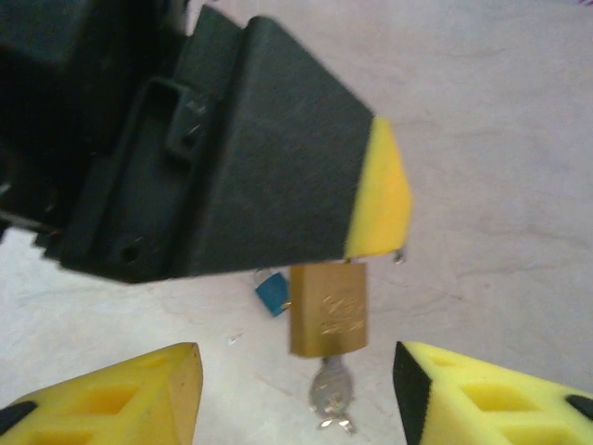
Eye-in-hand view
depth to the key at column 332, row 397	9.6 centimetres
estimated 3D distance, the spot at column 526, row 253 to the key at column 332, row 397	22.7 centimetres
range to the small blue tag at column 271, row 292	26.4 centimetres
the spot at column 235, row 16 camera depth	58.5 centimetres
range to the brass padlock at column 326, row 311	9.1 centimetres
estimated 3D distance, the brass padlock at column 326, row 311 to the small blue tag at column 271, row 292	17.7 centimetres
shallower of the spot at column 208, row 157 and the spot at column 526, row 253	the spot at column 208, row 157
camera range to the spot at column 64, row 345	28.2 centimetres
